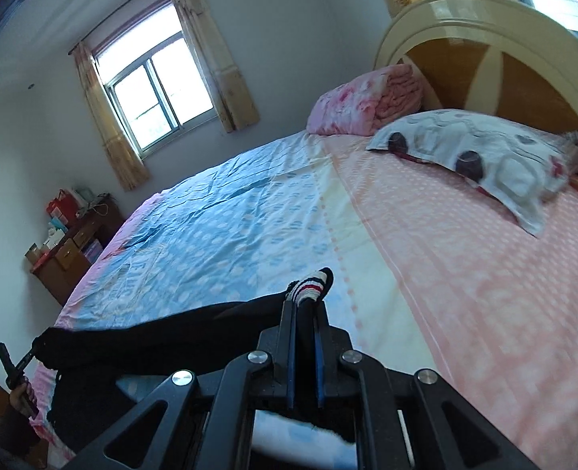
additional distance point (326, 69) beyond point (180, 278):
1.2 m
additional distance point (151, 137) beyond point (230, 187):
1.1 m
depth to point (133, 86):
1.8 m
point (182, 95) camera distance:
1.9 m
